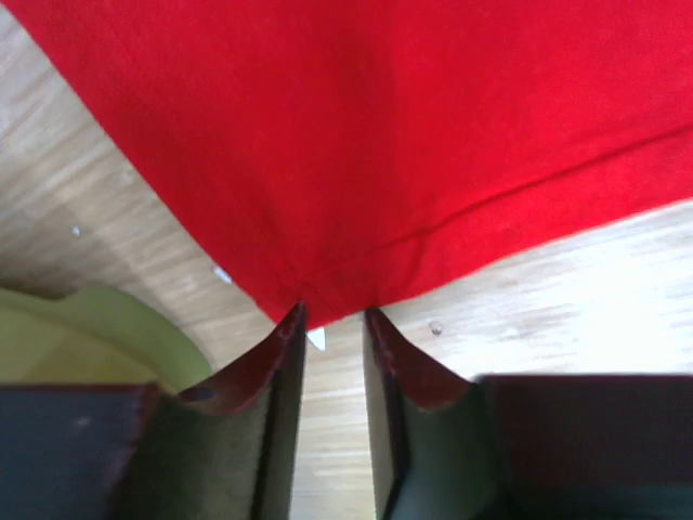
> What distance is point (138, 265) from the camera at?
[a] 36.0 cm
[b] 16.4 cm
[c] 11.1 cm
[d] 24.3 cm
b
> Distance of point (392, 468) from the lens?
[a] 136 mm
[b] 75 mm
b
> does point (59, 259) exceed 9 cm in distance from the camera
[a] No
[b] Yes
b
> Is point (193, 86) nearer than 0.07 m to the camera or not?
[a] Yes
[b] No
b
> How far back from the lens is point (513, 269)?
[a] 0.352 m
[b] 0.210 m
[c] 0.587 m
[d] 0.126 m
d
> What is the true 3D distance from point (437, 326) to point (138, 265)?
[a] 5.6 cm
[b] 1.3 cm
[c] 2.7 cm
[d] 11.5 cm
d
